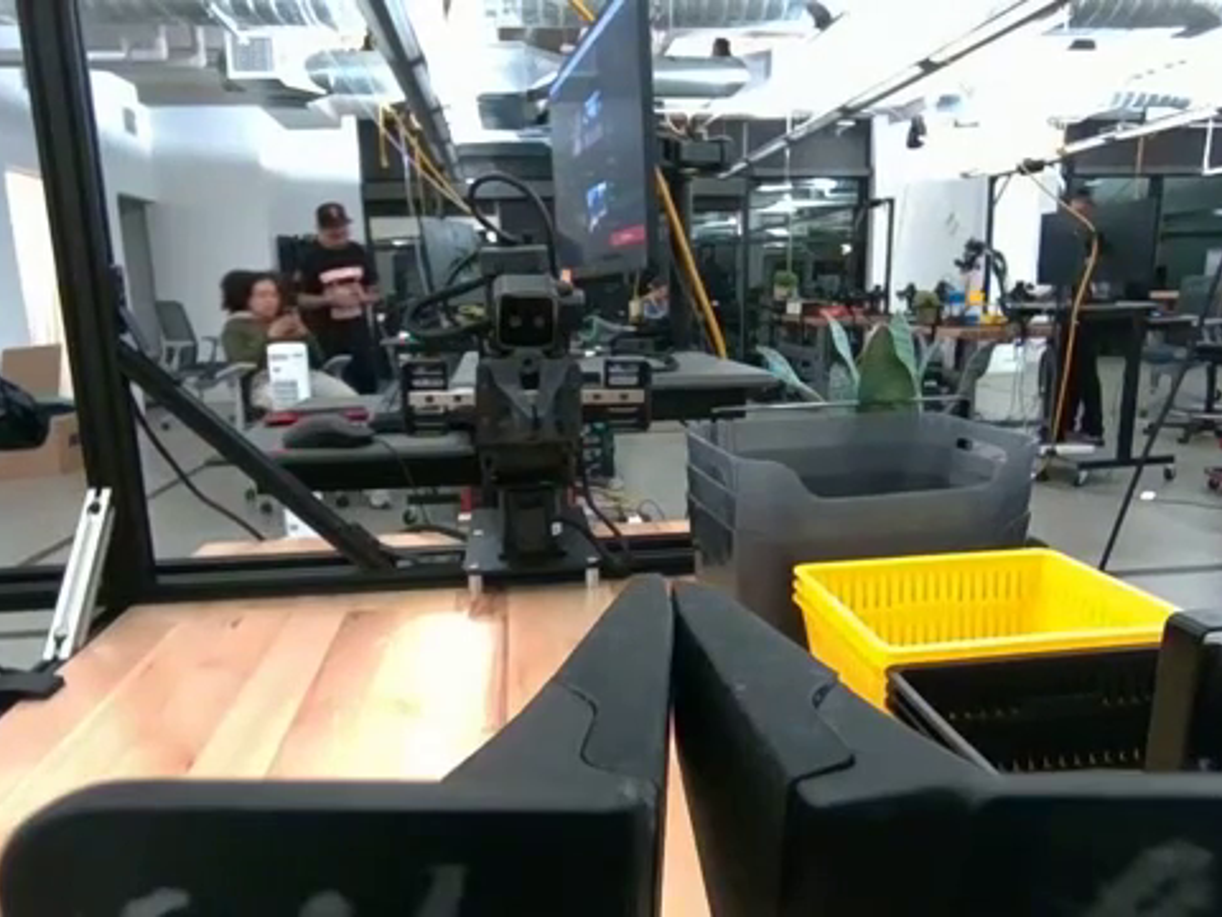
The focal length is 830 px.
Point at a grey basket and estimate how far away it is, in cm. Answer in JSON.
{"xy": [940, 500], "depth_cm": 53.4}
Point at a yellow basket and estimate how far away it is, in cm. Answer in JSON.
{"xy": [996, 602], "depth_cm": 48.5}
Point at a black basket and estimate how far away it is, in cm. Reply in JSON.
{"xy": [1037, 714], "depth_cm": 35.1}
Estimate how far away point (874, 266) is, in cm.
505.8
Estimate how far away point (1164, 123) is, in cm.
454.3
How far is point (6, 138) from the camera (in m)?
4.764
